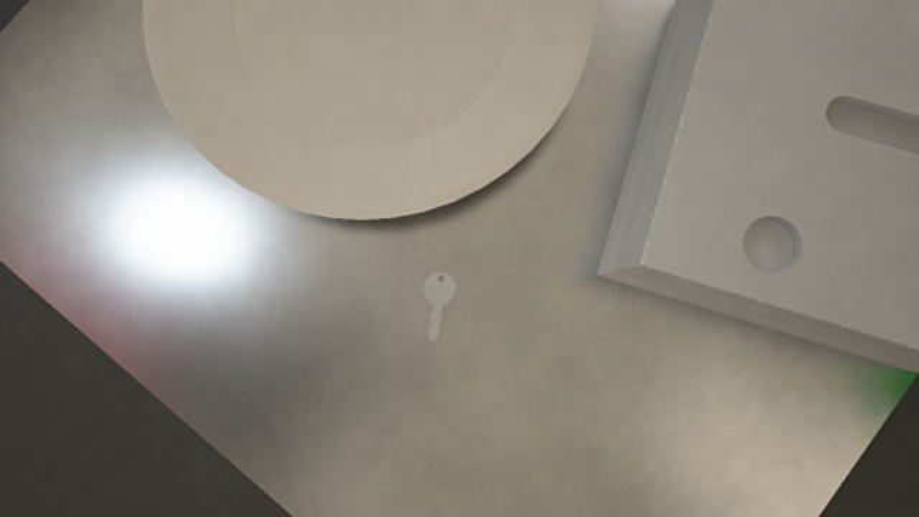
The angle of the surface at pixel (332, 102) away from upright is 90 degrees.
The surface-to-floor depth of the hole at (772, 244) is 0.007 meters.
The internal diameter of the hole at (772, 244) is 0.026 meters.
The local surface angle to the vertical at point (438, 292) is 90 degrees.
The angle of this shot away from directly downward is 6 degrees.
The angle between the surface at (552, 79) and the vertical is 69 degrees.
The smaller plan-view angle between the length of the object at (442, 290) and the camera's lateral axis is 72 degrees.
